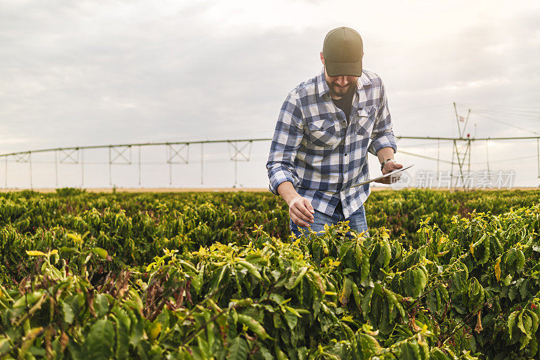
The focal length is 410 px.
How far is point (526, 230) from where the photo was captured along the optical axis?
3.82m

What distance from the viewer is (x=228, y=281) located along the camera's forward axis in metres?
1.93

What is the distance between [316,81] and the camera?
12.1 feet

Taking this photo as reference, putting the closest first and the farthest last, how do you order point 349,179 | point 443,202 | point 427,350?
point 427,350, point 349,179, point 443,202

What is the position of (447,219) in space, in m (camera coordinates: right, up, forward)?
(3.13, -0.69, 7.29)

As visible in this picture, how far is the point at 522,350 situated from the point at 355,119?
7.91 ft

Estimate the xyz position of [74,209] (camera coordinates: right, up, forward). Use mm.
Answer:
(-4239, -644, 8984)

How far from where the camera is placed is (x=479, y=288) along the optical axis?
128 inches

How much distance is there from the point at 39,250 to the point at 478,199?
32.1 feet

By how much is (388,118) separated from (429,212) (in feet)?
14.1

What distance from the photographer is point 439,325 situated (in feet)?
10.6

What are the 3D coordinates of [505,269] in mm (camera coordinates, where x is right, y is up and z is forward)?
(1987, -758, 3498)

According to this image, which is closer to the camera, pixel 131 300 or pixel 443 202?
pixel 131 300

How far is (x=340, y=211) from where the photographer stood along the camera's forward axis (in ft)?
12.4

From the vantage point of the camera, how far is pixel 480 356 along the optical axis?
3.59m

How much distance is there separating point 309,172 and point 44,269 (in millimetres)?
2471

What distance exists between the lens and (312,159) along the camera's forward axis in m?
3.73

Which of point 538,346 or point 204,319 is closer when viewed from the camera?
point 204,319

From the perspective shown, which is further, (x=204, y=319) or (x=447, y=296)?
(x=447, y=296)

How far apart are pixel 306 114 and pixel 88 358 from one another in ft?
8.75

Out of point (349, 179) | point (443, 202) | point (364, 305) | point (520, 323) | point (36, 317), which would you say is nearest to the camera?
point (36, 317)

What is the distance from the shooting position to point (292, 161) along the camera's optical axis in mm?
3629

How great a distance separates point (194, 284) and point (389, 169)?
2398 mm
